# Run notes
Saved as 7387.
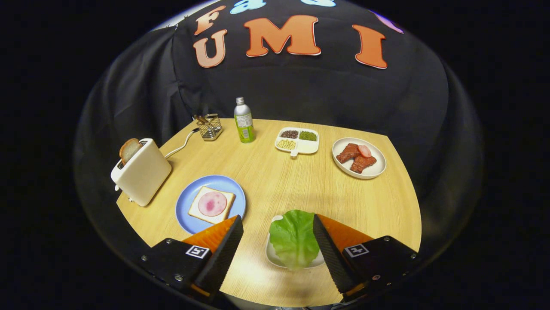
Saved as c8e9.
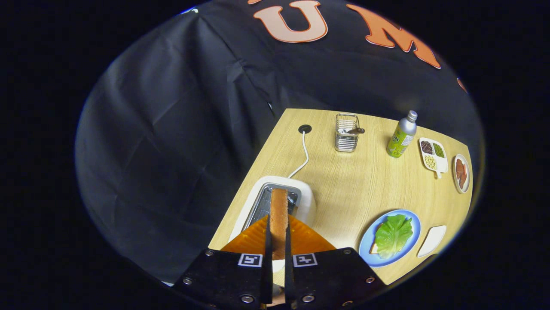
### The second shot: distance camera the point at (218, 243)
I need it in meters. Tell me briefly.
Looks like 0.374m.

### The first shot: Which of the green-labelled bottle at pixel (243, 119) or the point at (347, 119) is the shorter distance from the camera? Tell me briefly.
The green-labelled bottle at pixel (243, 119), I think.

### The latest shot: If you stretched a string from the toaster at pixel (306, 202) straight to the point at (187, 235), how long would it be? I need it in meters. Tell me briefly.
Roughly 0.736m in a straight line.

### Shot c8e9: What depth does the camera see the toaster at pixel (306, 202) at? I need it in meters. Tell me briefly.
0.226m or so.

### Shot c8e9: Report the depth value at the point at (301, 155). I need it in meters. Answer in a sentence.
I'd estimate 0.496m.

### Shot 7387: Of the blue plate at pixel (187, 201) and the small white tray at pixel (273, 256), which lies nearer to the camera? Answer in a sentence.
The small white tray is the nearer one.

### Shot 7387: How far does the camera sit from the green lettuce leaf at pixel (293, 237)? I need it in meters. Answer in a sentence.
The depth is 0.222m.

